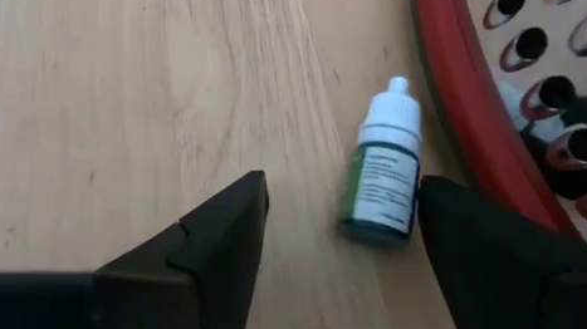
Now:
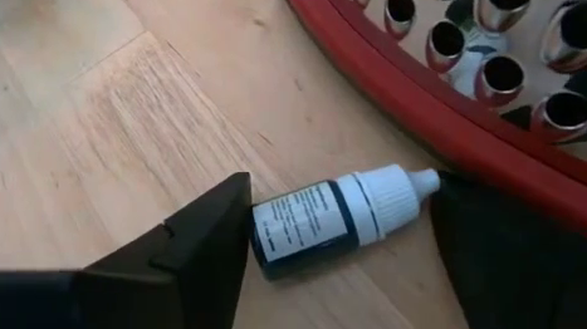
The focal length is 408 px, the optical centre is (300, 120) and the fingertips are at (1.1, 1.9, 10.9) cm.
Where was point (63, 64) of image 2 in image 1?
out of view
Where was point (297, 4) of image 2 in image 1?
out of view
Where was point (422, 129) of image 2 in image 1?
[467, 138]
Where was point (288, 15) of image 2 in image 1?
out of view
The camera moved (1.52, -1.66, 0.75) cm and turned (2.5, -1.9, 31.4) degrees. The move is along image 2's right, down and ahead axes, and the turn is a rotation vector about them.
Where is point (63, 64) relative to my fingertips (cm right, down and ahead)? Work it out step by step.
Same point in image 1: out of view, so can't triangulate
Depth ≈ 11.7 cm
Right of the camera = (x - centre x) × depth / focal length = (63 - 300) × 11.7 / 408 = -6.8 cm
Down from the camera = (y - centre y) × depth / focal length = (64 - 120) × 11.7 / 408 = -1.6 cm
Offset = (right, down, depth) - fingertips = (-6.8, -1.6, 11.7) - (1.1, 1.9, 10.9) = (-7.9, -3.5, 0.8) cm
Would the fingertips close on that exact spot? no
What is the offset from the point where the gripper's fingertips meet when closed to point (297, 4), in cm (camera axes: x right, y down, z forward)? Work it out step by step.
Same point in image 1: out of view, so can't triangulate
Depth ≈ 10.5 cm
Right of the camera = (x - centre x) × depth / focal length = (297 - 300) × 10.5 / 408 = -0.1 cm
Down from the camera = (y - centre y) × depth / focal length = (4 - 120) × 10.5 / 408 = -3.0 cm
Offset = (right, down, depth) - fingertips = (-0.1, -3.0, 10.5) - (1.1, 1.9, 10.9) = (-1.2, -4.9, -0.4) cm
Would the fingertips close on that exact spot? no
